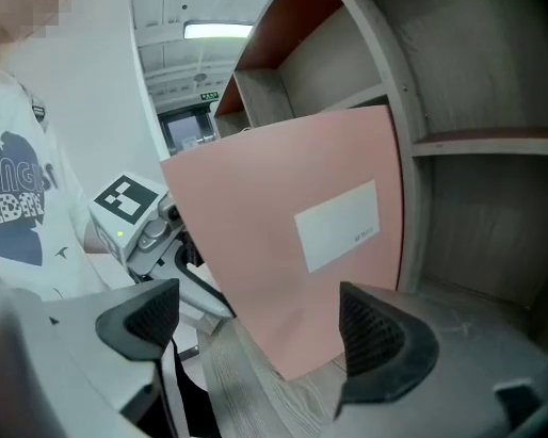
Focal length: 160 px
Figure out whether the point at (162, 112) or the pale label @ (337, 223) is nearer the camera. The pale label @ (337, 223), by the look of it.
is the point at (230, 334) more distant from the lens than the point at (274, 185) Yes
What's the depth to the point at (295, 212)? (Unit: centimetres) The camera is 12 centimeters from the point at (295, 212).
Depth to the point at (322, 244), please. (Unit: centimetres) The camera is 14 centimeters from the point at (322, 244).
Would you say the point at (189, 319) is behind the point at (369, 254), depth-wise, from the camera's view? Yes
